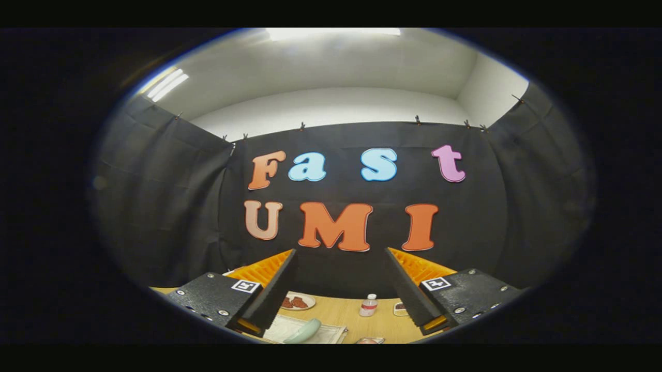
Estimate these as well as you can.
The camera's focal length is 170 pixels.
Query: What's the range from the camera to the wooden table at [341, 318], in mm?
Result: 505 mm.
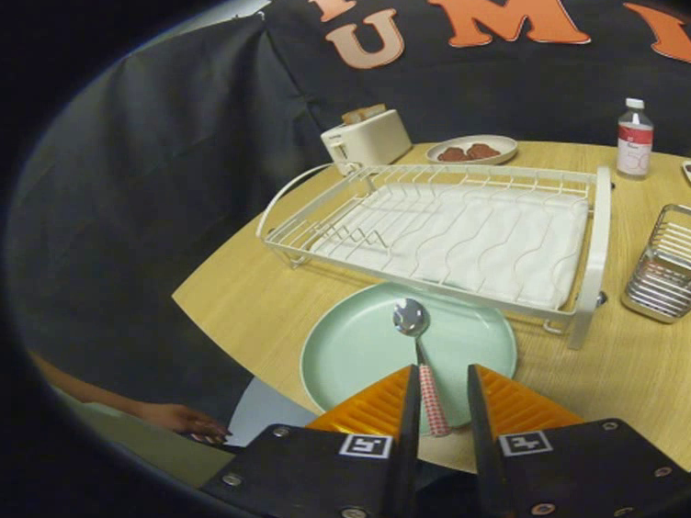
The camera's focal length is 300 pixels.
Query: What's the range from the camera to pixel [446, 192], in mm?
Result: 463 mm.
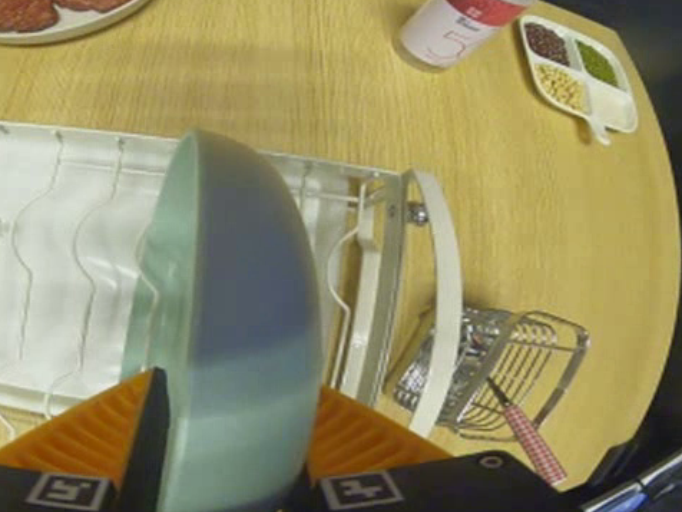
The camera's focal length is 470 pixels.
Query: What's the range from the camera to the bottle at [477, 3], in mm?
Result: 259 mm.
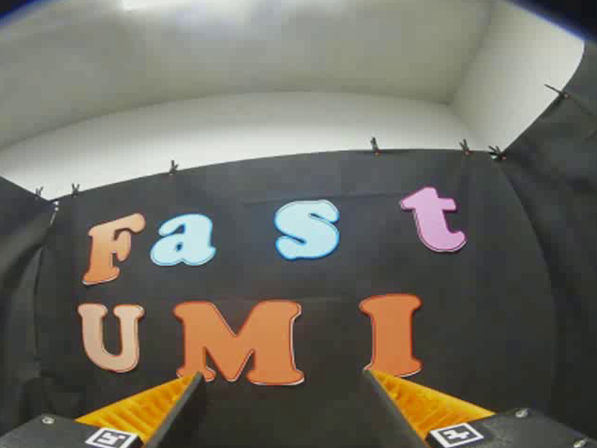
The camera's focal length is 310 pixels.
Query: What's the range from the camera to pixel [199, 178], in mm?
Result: 951 mm.
